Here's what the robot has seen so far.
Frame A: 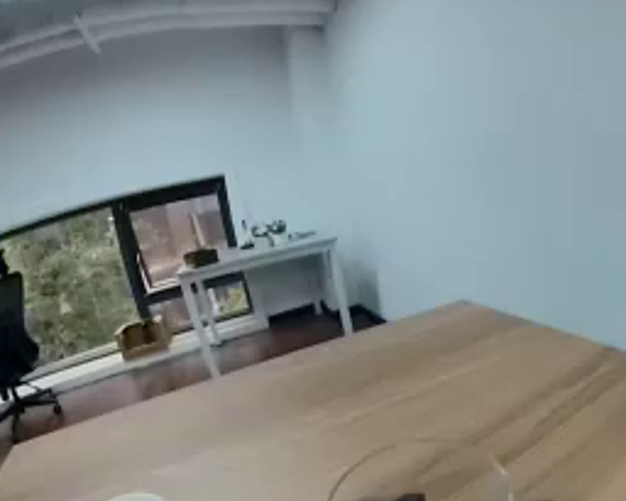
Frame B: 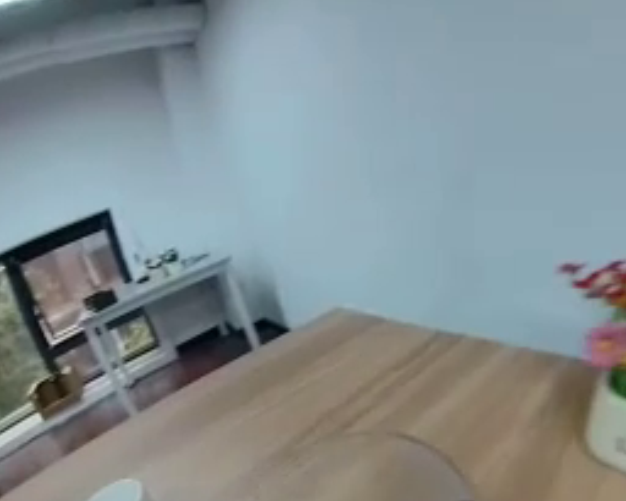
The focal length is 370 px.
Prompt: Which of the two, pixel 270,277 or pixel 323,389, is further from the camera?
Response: Pixel 270,277 is more distant.

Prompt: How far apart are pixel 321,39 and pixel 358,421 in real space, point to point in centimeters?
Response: 161 cm or so.

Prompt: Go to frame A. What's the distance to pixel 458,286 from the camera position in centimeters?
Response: Estimated at 157 cm.

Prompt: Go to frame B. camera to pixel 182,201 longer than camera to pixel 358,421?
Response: yes

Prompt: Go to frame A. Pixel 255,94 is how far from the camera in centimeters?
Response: Approximately 336 cm.

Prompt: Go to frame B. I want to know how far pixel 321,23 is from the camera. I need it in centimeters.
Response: The depth is 157 cm.

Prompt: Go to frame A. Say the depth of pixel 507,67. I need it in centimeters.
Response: Pixel 507,67 sits about 111 cm away.

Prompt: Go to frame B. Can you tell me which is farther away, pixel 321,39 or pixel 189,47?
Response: It would be pixel 189,47.

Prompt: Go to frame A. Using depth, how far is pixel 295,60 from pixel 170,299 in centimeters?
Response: I get 231 cm.

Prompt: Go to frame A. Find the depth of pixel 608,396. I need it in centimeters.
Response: Roughly 27 cm.

